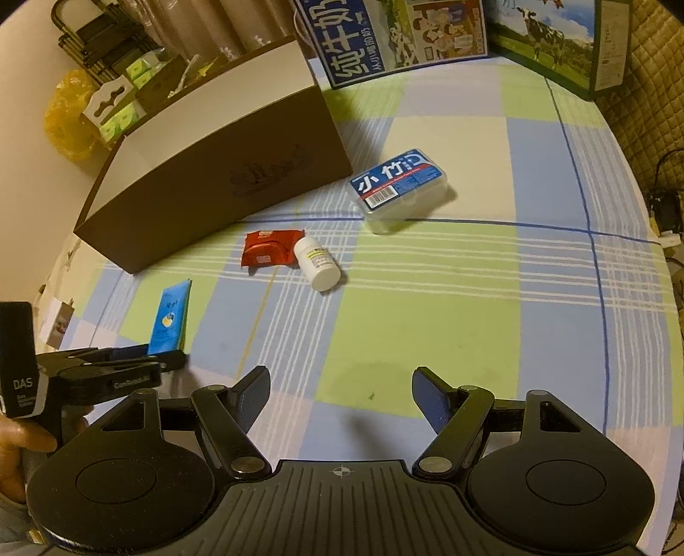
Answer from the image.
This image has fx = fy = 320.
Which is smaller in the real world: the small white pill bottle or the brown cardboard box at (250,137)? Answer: the small white pill bottle
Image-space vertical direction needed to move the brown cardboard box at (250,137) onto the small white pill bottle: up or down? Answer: down
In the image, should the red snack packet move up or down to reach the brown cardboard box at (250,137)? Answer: up
